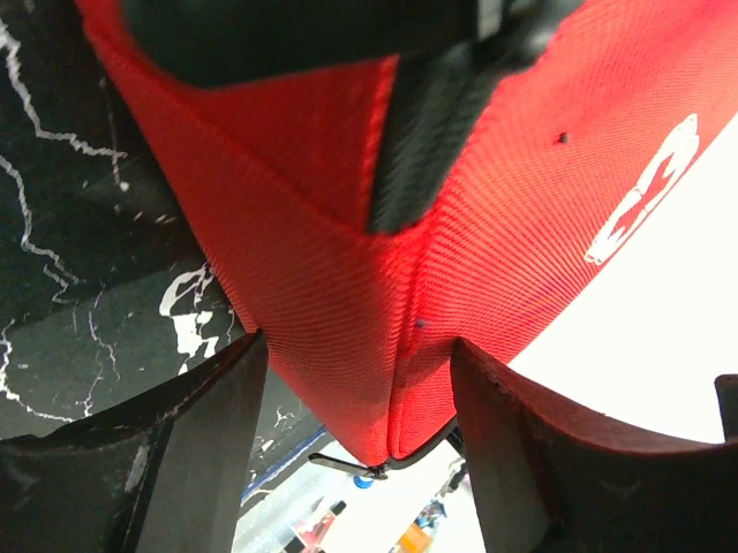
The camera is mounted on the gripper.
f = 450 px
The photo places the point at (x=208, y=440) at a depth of 0.087m.
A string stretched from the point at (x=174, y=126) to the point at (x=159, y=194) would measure 0.053m.
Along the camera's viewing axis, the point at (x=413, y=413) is 0.156m out.
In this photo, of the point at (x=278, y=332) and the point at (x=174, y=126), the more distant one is the point at (x=278, y=332).
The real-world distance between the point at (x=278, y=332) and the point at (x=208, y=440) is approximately 0.046m.
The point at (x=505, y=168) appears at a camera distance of 0.077m.
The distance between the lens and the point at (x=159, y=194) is 0.132m.
